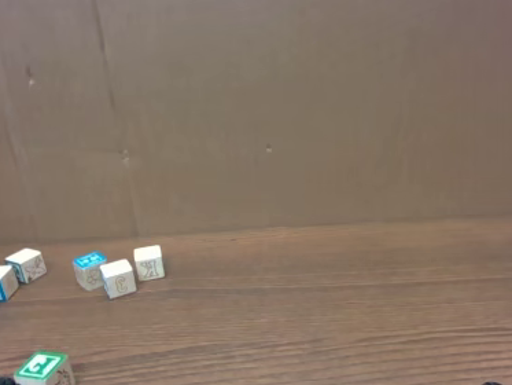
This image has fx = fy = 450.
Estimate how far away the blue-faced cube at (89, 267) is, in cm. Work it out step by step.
Actual span ≈ 4.1 cm
Edges: (89, 253), (89, 289)
Apparent span = 289 − 253 = 36 px
Depth = focal length × actual span / apparent span = 450 × 4.1 / 36 = 51.2 cm
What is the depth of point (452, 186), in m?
0.608
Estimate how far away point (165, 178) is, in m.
0.604
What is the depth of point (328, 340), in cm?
40.3
